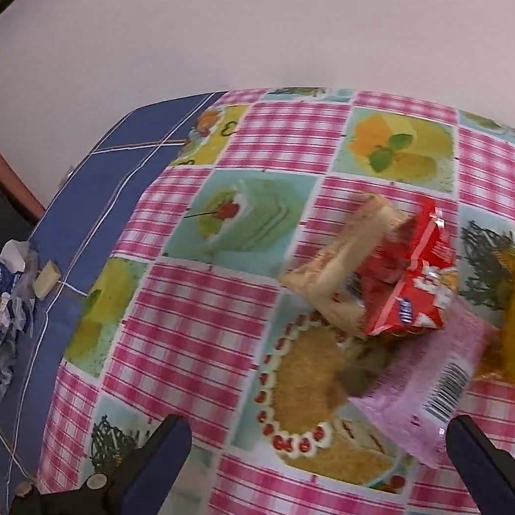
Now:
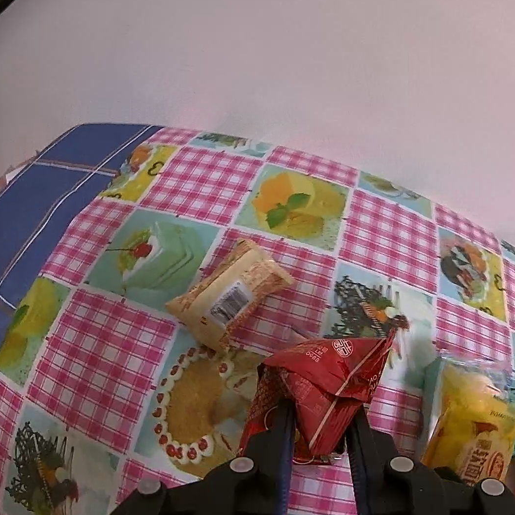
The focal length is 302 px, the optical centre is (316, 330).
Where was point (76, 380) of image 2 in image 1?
[159, 365]
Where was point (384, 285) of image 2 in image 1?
[513, 231]
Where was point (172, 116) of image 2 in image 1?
[235, 80]
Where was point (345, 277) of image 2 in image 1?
[471, 222]
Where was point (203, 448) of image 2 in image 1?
[319, 438]
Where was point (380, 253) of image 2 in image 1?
[501, 195]
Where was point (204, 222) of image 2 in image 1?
[297, 173]
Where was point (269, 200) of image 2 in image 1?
[367, 143]
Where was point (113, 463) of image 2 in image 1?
[206, 459]
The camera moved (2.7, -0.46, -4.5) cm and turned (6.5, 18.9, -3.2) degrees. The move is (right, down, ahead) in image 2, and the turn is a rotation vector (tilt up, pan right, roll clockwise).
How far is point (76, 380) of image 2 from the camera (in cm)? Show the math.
In image 1: (159, 365)
Lens distortion: too large to triangulate
Estimated depth ≈ 19.9 cm
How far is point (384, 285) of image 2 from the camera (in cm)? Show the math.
In image 1: (513, 231)
Lens distortion: too large to triangulate
Estimated depth ≈ 31.9 cm
